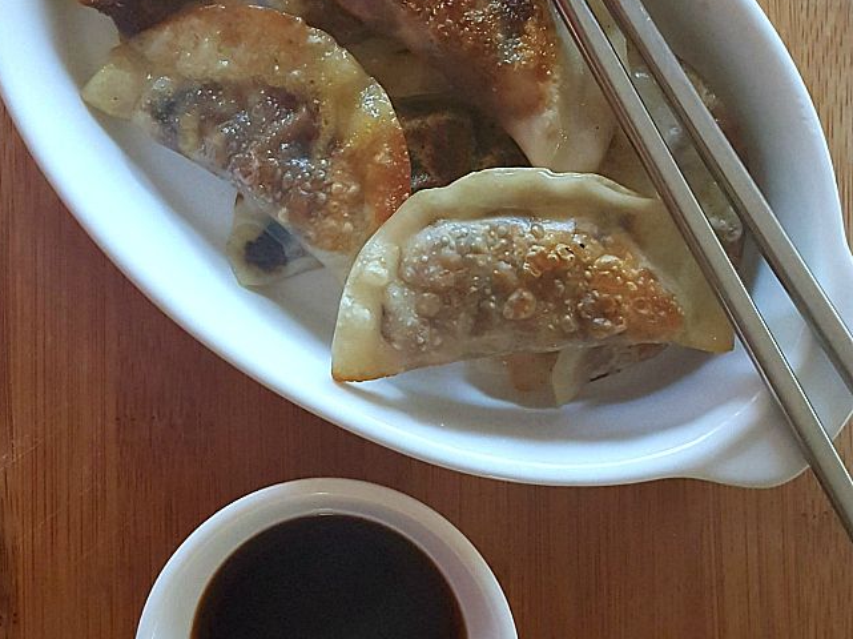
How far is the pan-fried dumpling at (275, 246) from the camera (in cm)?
34.6
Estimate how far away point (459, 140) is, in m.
0.340
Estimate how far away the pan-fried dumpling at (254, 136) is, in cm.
33.7
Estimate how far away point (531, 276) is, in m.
0.329
